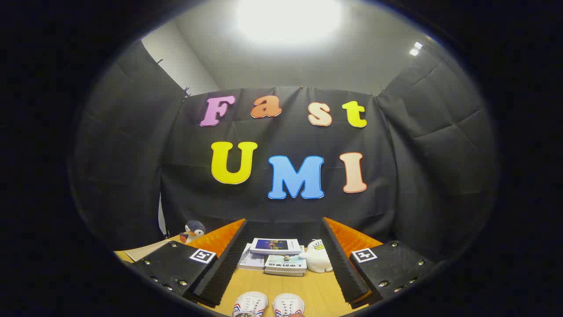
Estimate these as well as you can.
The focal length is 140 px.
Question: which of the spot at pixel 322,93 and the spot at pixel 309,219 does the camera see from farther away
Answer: The spot at pixel 322,93.

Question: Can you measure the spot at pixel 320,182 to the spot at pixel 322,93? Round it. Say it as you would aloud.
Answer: Eighty-four centimetres.

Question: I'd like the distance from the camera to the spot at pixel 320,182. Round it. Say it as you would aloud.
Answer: Ninety-three centimetres.

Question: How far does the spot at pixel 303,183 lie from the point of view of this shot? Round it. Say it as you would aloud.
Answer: Ninety-three centimetres.

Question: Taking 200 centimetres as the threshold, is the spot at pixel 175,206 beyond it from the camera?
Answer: Nope.

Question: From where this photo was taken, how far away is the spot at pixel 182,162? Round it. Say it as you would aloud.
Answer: Ninety-four centimetres.

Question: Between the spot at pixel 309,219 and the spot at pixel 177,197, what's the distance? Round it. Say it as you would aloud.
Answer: One hundred three centimetres.

